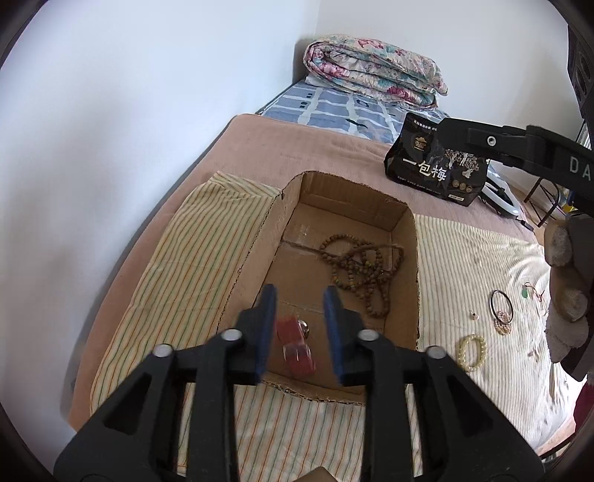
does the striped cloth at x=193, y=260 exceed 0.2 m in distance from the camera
yes

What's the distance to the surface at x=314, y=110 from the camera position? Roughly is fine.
About 0.71 m from the camera.

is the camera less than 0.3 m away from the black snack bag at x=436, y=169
no

